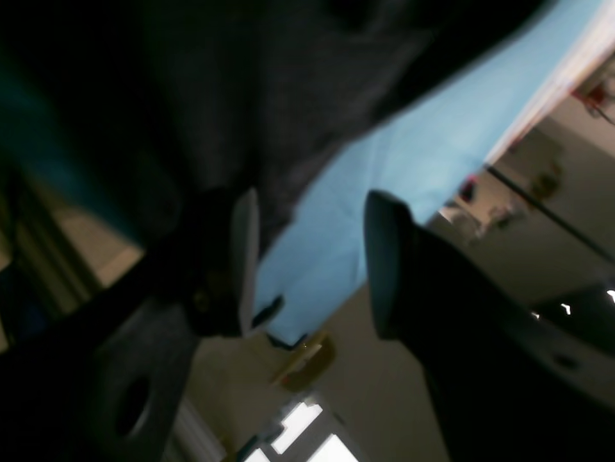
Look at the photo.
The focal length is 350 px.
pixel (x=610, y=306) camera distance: 3.792 m
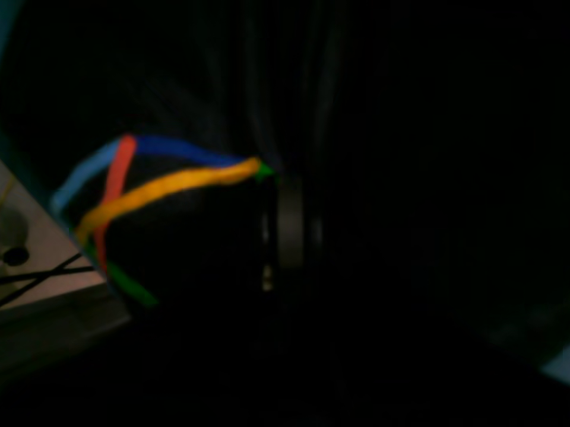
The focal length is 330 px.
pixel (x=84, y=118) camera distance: 0.150 m
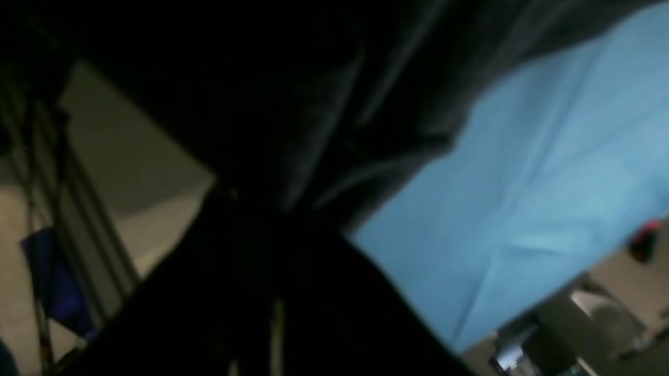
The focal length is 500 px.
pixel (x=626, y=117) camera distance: 0.427 m
